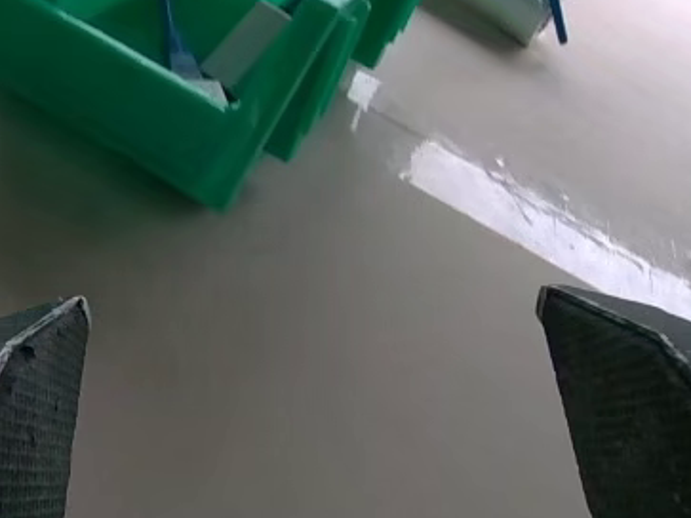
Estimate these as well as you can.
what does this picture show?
a gripper's two dark, textured fingers are spread over a plain grey-brown surface, with green plastic bins at the top left and a scuffed white strip on the right.

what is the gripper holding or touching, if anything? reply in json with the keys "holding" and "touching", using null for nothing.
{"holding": null, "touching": null}

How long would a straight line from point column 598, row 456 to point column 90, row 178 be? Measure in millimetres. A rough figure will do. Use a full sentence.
The Euclidean distance from point column 598, row 456 to point column 90, row 178 measures 198 millimetres.

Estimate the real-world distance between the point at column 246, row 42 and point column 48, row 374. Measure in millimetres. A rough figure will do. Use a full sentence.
The segment joining the point at column 246, row 42 and point column 48, row 374 has a length of 218 millimetres.

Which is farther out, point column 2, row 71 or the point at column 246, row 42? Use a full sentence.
Between point column 2, row 71 and the point at column 246, row 42, the more distant from the lens is the point at column 246, row 42.

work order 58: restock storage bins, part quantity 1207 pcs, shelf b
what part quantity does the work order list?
1207 pcs

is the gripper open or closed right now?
open

